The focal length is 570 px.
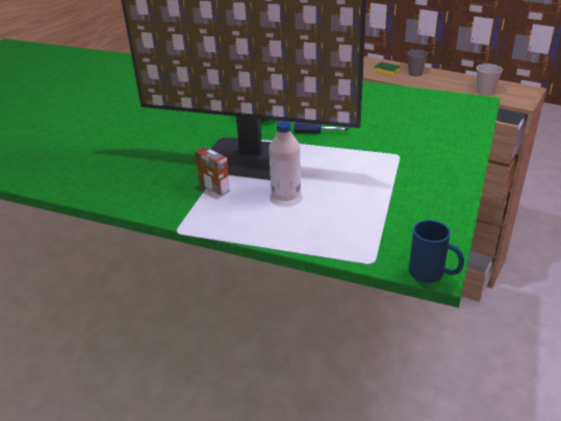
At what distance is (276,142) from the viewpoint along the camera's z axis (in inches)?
48.55

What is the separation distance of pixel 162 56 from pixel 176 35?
6.8 centimetres

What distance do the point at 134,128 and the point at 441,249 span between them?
0.970 meters

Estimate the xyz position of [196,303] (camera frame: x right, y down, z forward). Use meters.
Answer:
(-0.349, 0.385, 2.387)

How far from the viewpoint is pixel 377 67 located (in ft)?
7.330

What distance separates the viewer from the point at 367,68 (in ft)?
7.511

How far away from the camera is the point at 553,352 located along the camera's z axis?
211.5 cm

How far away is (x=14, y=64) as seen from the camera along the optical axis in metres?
2.081

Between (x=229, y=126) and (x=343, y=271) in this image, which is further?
(x=229, y=126)

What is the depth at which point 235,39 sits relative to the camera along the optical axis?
127.5 centimetres

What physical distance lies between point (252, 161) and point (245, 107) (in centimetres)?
13.7

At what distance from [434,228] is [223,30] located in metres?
0.634

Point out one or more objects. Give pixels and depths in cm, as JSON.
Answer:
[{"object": "box", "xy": [212, 171], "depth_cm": 130.1}, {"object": "monitor", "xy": [248, 47], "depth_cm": 127.8}, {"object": "screwdriver", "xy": [314, 128], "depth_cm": 154.3}, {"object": "mug", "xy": [432, 252], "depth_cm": 102.5}]

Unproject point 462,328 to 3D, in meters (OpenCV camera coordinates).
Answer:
(0.703, 0.455, 2.224)

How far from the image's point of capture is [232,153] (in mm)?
1464

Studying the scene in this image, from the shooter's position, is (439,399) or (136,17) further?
(439,399)

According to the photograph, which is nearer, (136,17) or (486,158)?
(136,17)

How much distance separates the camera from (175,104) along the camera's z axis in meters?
1.419
